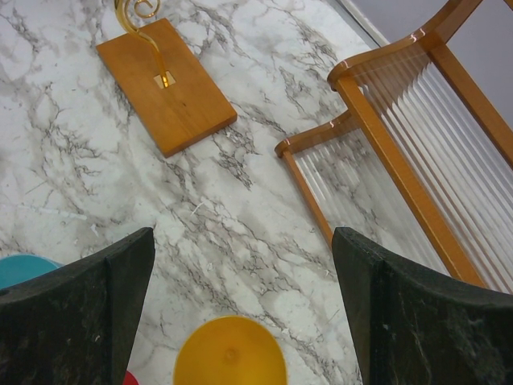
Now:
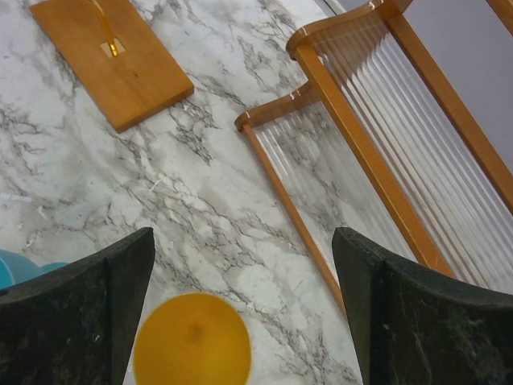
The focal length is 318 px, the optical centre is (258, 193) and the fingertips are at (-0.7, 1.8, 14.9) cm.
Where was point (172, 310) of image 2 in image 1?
[210, 332]
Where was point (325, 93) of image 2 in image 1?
[365, 122]
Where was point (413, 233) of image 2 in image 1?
[458, 266]
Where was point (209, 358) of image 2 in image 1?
[244, 382]
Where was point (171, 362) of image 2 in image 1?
[208, 384]
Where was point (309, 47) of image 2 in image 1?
[350, 79]
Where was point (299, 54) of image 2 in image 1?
[340, 85]
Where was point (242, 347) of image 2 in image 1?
[278, 374]
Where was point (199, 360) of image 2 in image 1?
[234, 384]
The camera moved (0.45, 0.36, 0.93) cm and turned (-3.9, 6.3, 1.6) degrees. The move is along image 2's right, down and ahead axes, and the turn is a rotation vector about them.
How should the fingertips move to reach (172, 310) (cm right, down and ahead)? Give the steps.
In image 1: (210, 332)
Lens distortion: small
Corrected for the turn = (210, 332) rotated by (3.9, -6.3, -1.6) degrees = (179, 311)
Parallax in x = 179 − 172 = 7 px, too small to triangulate
Depth ≈ 25.0 cm
Right of the camera = (x − centre x) × depth / focal length = (172 − 258) × 25.0 / 318 = -6.8 cm
Down from the camera = (y − centre y) × depth / focal length = (310 − 193) × 25.0 / 318 = 9.2 cm
Offset = (right, down, depth) − fingertips = (-6.8, 9.2, 25.0) − (-0.7, 1.8, 14.9) = (-6.1, 7.4, 10.1) cm
Is that point where the fingertips would close? no
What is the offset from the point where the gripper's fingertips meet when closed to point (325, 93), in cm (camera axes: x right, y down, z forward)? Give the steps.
In image 1: (365, 122)
Lens distortion: small
Corrected for the turn = (365, 122) rotated by (3.9, -6.3, -1.6) degrees = (327, 99)
Parallax in y = 99 − 93 = 6 px, too small to triangulate
Depth ≈ 30.1 cm
Right of the camera = (x − centre x) × depth / focal length = (325 − 258) × 30.1 / 318 = 6.3 cm
Down from the camera = (y − centre y) × depth / focal length = (93 − 193) × 30.1 / 318 = -9.5 cm
Offset = (right, down, depth) − fingertips = (6.3, -9.5, 30.1) − (-0.7, 1.8, 14.9) = (7.0, -11.3, 15.2) cm
Is that point where the fingertips would close? no
